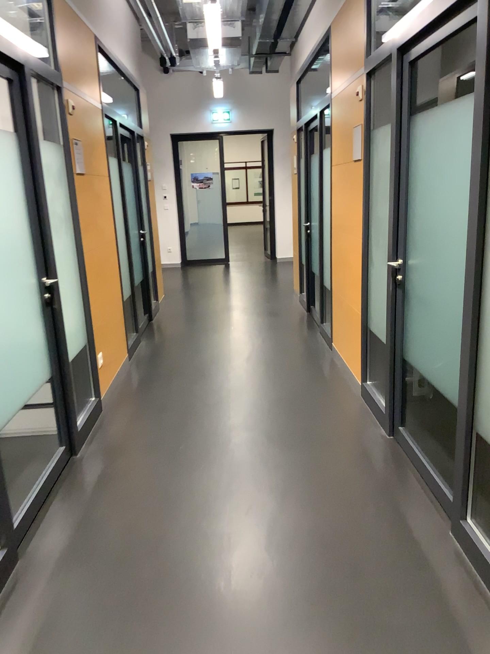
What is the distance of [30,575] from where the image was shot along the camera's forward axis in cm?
213

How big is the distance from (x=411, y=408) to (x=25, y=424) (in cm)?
227

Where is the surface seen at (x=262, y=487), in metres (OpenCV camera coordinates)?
(0.09, 0.82, 2.66)

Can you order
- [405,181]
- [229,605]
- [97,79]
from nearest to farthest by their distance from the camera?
1. [229,605]
2. [405,181]
3. [97,79]

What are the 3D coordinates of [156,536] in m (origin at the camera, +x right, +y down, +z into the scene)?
(-0.38, 0.92, 2.33)

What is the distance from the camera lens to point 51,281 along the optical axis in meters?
2.81

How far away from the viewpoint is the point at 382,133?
10.2 ft

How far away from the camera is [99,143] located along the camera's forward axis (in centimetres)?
408

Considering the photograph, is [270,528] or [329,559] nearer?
[329,559]

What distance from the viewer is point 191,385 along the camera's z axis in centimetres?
412

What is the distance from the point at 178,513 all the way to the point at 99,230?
2255 mm

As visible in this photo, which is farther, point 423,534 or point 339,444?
point 339,444

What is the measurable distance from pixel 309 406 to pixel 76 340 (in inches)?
61.4

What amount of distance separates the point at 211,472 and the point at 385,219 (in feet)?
5.42

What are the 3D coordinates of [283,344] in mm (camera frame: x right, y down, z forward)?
(360, 229, 4996)

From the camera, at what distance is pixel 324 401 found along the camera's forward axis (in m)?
3.70

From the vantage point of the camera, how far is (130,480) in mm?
2803

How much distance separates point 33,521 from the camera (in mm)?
2463

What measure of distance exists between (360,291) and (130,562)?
2229mm

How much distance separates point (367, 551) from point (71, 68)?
11.3 ft

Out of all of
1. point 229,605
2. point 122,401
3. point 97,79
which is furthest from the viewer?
point 97,79

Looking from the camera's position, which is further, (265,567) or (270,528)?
(270,528)

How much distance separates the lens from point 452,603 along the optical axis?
189 cm
